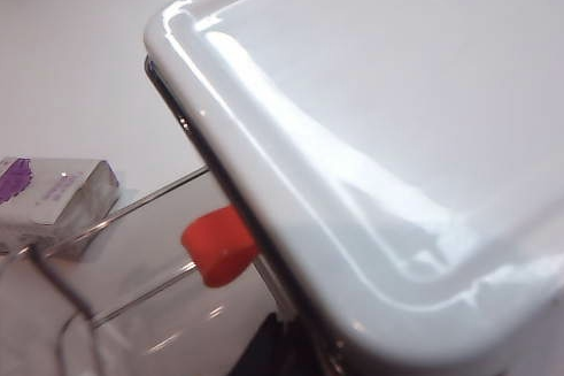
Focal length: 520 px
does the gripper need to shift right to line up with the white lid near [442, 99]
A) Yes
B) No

A) Yes

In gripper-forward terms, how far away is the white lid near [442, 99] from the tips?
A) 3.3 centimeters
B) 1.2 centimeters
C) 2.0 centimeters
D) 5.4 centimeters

A) 3.3 centimeters

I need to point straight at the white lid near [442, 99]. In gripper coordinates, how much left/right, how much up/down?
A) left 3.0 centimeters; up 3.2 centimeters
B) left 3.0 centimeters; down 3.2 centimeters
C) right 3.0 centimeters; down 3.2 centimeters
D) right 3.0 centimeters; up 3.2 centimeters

D) right 3.0 centimeters; up 3.2 centimeters

